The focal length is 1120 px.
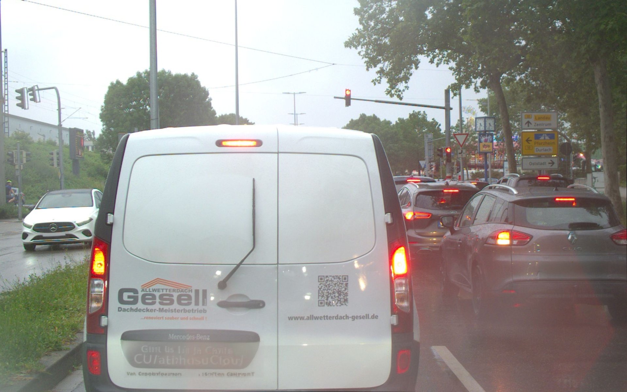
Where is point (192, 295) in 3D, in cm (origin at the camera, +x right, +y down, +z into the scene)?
(-58, 50, 550)

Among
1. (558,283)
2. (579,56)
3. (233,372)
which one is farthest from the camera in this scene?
(579,56)

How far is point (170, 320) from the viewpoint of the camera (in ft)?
18.0

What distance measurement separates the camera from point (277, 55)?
18.0ft

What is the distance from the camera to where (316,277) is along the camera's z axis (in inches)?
216

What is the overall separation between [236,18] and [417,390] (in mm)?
2023

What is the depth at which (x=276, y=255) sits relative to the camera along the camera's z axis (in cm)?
548

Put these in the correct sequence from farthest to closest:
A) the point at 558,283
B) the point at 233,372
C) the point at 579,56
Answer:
the point at 579,56 → the point at 558,283 → the point at 233,372

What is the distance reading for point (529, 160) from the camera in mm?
43420

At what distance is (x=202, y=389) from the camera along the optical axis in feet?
17.9

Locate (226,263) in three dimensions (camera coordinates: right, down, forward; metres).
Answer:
(-0.42, 0.35, 5.48)

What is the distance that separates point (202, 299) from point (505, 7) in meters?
30.7

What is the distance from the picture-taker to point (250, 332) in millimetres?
5477

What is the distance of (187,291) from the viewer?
18.1ft

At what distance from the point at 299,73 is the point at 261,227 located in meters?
0.77

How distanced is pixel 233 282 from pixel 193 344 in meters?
0.36

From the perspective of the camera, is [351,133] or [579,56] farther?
[579,56]

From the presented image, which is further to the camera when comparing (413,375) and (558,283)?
(558,283)

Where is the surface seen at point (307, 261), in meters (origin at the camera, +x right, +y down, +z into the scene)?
(-0.02, 0.34, 5.48)

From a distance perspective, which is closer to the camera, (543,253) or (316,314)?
(316,314)

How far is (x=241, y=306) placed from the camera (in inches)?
216

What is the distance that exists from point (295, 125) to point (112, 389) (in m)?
1.56

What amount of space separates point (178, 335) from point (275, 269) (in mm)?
574
